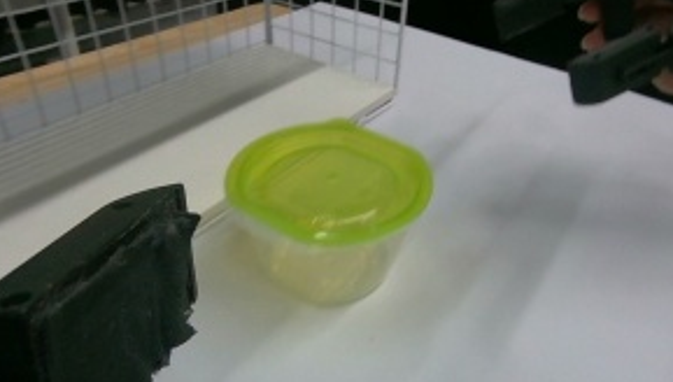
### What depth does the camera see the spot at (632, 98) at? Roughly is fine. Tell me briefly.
Roughly 51 cm from the viewpoint.

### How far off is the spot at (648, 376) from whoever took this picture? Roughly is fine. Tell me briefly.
24 cm.

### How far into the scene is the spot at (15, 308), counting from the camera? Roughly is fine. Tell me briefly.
Around 6 cm.

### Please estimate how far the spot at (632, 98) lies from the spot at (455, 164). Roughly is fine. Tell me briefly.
Roughly 26 cm in a straight line.

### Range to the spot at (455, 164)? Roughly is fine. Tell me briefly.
Close to 39 cm.

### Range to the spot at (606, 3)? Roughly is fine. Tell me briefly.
27 cm from the camera.

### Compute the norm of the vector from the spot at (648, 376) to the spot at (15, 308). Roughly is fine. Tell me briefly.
Around 28 cm.

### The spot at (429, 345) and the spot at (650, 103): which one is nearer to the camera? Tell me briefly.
I'd say the spot at (429, 345).

